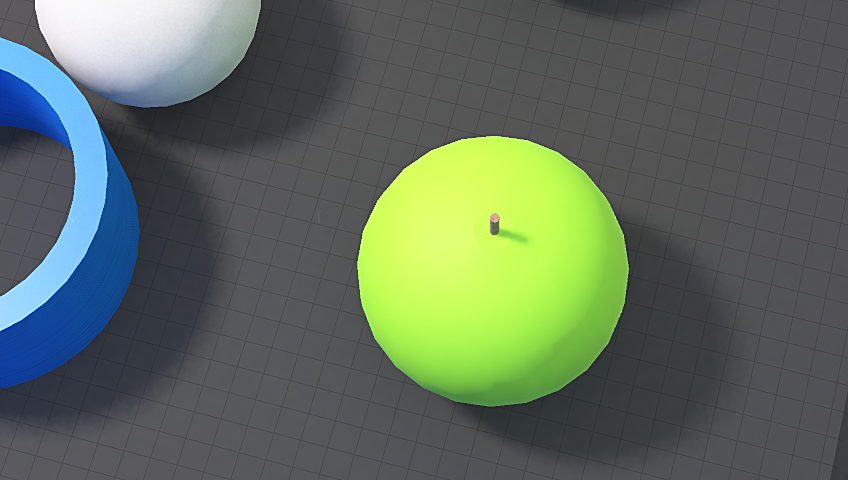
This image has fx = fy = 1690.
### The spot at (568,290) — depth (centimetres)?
Looks like 43.8 cm.

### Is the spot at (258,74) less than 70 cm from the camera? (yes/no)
yes

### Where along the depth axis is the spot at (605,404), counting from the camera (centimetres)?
About 49.2 cm.

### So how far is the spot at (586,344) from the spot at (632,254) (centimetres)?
Close to 6.6 cm.

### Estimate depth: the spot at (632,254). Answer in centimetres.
Depth: 50.7 cm.

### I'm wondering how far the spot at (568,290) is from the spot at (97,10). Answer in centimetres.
15.3 cm or so.

